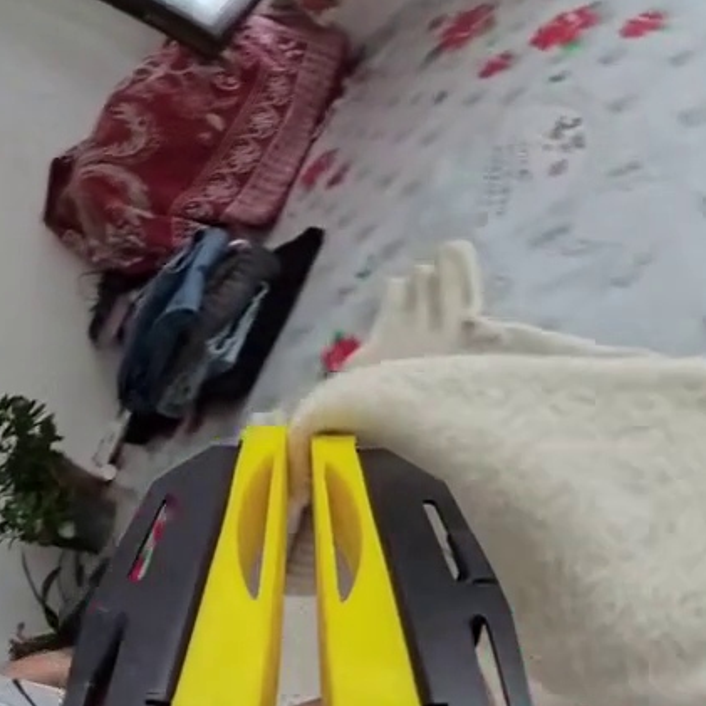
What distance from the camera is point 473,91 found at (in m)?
0.84

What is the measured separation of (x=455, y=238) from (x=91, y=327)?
1178mm

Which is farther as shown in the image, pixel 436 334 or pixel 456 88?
pixel 456 88

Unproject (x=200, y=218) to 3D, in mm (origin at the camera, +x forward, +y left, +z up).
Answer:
(1214, 397, 372)

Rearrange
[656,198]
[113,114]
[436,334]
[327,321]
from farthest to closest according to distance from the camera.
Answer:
1. [113,114]
2. [327,321]
3. [436,334]
4. [656,198]

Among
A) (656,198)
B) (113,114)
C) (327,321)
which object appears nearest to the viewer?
(656,198)

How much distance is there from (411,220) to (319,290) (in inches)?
8.83

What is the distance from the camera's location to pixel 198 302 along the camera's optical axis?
0.73m

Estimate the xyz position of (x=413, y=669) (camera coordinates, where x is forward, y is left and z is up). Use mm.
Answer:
(61, -11, -47)

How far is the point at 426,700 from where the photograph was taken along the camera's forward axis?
2.19 inches

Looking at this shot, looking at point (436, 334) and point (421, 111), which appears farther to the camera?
point (421, 111)

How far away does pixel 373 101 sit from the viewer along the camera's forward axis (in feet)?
3.95

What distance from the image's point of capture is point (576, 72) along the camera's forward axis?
2.083 ft

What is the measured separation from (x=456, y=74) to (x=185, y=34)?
0.85 m

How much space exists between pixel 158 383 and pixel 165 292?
19.4 cm

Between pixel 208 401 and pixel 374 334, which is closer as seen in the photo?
pixel 374 334

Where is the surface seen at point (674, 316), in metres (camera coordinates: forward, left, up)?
(0.366, -0.279, 0.042)

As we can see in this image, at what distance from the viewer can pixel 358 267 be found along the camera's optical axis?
82.2cm

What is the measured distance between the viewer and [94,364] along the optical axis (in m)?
1.44

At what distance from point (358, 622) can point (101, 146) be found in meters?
1.46

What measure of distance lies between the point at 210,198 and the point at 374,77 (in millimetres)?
601

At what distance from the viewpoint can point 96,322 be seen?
1.29m

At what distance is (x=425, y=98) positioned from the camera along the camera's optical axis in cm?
98.0
